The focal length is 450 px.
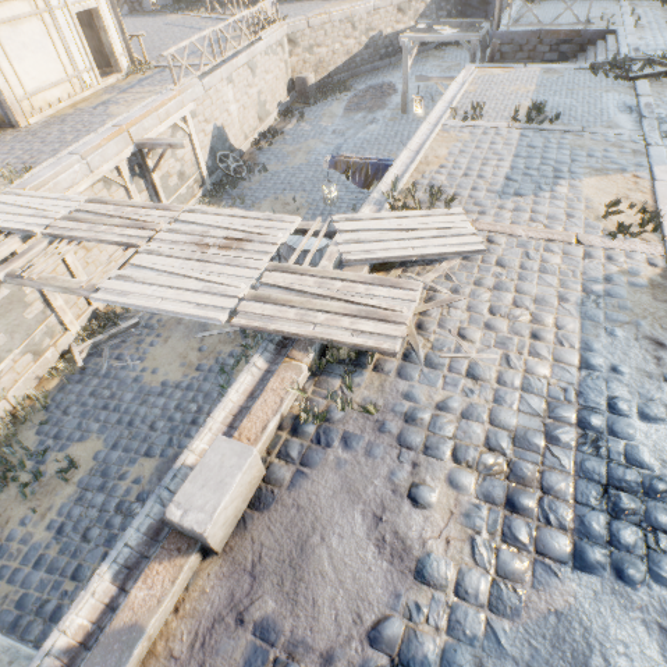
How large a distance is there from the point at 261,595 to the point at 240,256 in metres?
4.07

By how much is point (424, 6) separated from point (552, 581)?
30535 mm

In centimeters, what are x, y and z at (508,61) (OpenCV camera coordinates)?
(665, -1030, 1601)

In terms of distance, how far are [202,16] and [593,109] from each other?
2401 cm

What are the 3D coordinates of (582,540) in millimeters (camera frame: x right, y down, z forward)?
(1891, 1553, 3521)

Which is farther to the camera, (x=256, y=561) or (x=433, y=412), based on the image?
(x=433, y=412)

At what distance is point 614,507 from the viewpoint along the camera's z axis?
3664mm

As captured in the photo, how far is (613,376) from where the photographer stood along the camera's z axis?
4.52 m

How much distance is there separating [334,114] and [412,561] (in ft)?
66.7

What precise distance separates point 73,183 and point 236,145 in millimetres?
8531

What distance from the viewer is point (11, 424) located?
8.83 metres

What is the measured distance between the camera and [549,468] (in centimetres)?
393

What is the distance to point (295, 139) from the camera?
59.8ft

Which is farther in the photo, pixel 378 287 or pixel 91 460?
pixel 91 460

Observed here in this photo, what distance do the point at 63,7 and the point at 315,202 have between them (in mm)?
9619

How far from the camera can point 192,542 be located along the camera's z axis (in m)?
3.64

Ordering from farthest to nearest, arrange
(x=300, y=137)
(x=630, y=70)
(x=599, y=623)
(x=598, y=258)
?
1. (x=300, y=137)
2. (x=630, y=70)
3. (x=598, y=258)
4. (x=599, y=623)

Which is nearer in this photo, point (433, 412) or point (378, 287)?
point (433, 412)

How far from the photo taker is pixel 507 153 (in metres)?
8.26

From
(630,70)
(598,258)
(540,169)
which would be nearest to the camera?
(598,258)

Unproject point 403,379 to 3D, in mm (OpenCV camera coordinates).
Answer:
(735, 462, 4744)

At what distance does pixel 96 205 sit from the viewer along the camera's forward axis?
25.5ft

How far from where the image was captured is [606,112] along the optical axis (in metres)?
9.31
